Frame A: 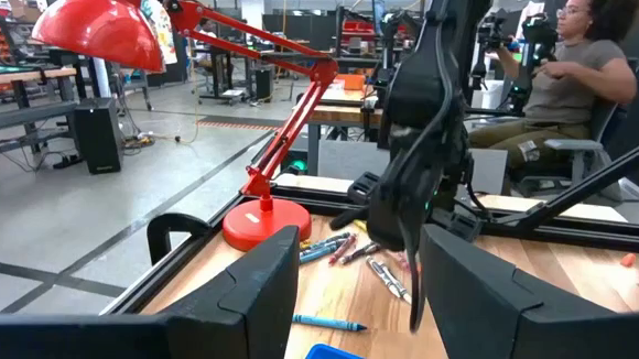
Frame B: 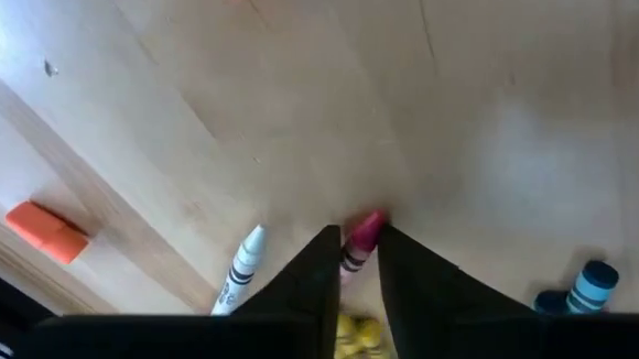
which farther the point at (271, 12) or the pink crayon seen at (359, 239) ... the pink crayon seen at (359, 239)
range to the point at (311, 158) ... 0.1 m
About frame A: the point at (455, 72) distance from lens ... 0.4 m
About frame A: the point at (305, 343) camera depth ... 0.4 m
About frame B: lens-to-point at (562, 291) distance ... 0.1 m
